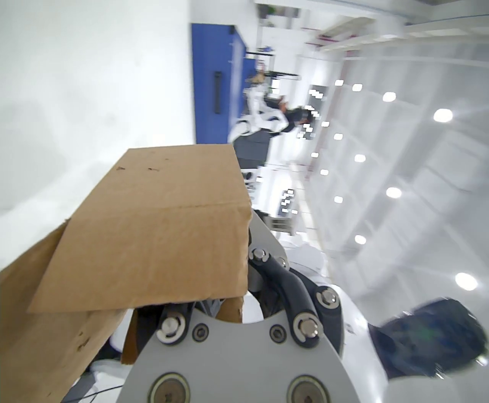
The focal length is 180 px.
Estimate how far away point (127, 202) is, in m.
0.075
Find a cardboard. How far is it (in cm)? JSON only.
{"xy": [160, 231], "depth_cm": 6.5}
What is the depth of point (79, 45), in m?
0.209
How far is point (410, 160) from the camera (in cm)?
432.9
